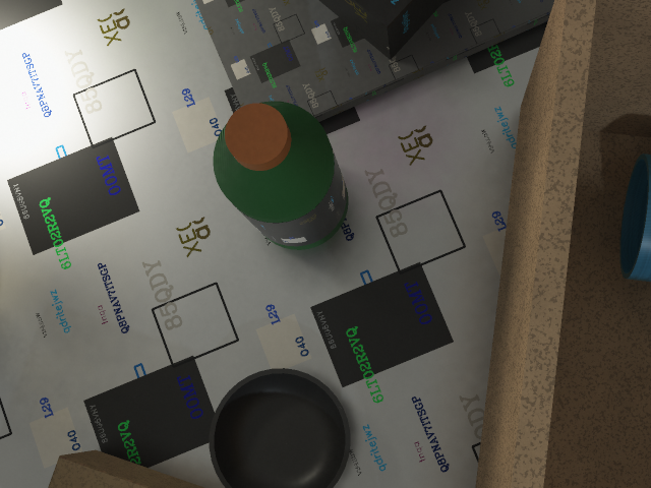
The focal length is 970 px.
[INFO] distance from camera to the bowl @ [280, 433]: 58.8 centimetres.
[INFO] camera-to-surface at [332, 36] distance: 61.5 centimetres.
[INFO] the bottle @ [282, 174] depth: 47.8 centimetres.
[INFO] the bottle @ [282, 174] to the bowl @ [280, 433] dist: 18.6 centimetres.
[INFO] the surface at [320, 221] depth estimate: 55.0 centimetres.
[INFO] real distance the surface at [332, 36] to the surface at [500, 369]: 24.8 centimetres.
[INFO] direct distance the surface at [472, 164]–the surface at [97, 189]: 24.1 centimetres.
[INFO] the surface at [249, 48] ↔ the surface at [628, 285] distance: 27.9 centimetres.
